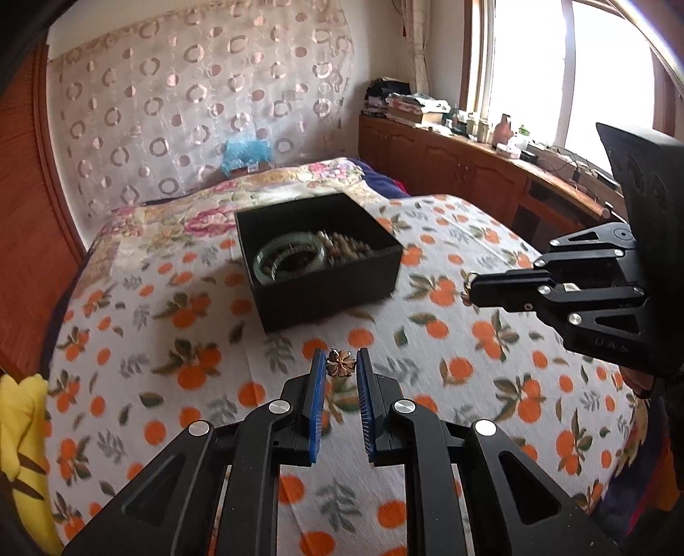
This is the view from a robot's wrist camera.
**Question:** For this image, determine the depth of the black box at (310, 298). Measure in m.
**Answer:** About 0.205 metres

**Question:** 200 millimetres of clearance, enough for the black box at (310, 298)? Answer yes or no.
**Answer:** Yes

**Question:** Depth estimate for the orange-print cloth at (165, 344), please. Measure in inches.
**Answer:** About 7.8 inches

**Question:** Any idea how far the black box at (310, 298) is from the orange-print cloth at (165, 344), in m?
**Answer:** About 0.144 metres

